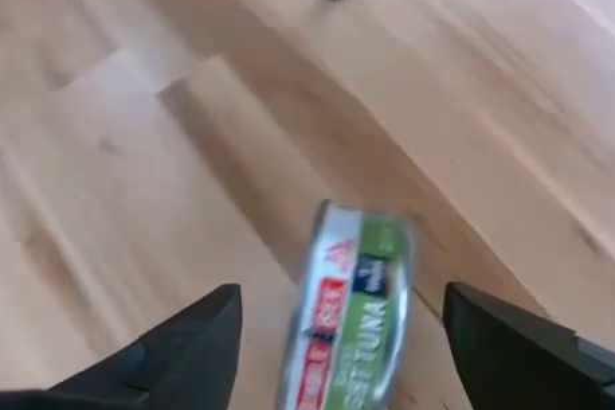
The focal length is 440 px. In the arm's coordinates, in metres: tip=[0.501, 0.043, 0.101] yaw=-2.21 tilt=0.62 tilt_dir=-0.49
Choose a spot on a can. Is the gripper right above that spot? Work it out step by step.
Can: pixel (357, 378)
Going straight down, the gripper lands at: (350, 307)
Error right in the picture ≈ 0.002 m
Error up in the picture ≈ -0.020 m
Picture right, in the arm's axes = (cos(yaw), sin(yaw)) = (cos(-2.21), sin(-2.21)) = (-0.597, -0.803)
Picture up, in the arm's axes = (-sin(yaw), cos(yaw)) = (0.803, -0.597)
Move = error right × picture right + error up × picture up = 0.002 × (-0.597, -0.803) + (-0.020) × (0.803, -0.597) = (-0.017, 0.010) m
New position = tip + move = (0.501, 0.043) + (-0.017, 0.010) = (0.484, 0.053) m
Length of the move = √((-0.017)² + 0.010²) = 0.01972 m
Lined up (within 0.02 m)? 0.01972 < 0.02, so yes
